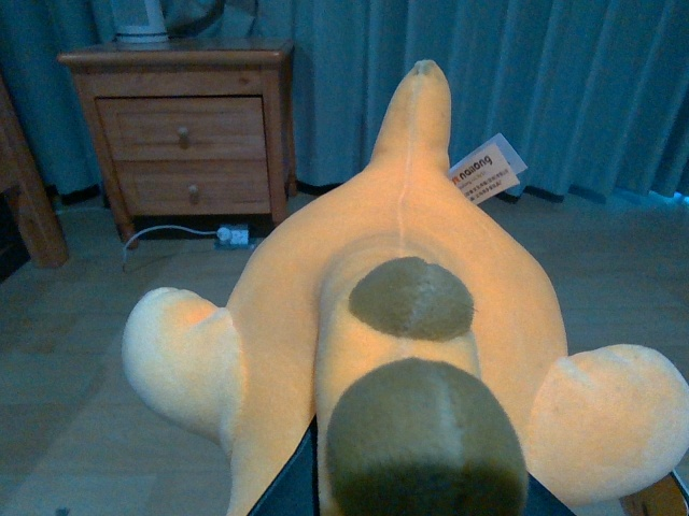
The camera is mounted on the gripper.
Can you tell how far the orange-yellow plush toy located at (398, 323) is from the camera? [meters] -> Somewhere near 0.068 meters.
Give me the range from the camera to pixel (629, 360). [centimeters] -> Somewhere near 11.9 centimeters.
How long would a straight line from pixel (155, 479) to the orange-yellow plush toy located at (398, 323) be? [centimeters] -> About 71.1 centimeters apart.
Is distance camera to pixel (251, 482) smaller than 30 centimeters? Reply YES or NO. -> YES.
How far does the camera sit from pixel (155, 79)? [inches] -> 39.3 inches.
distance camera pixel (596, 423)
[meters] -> That's 0.111 meters.
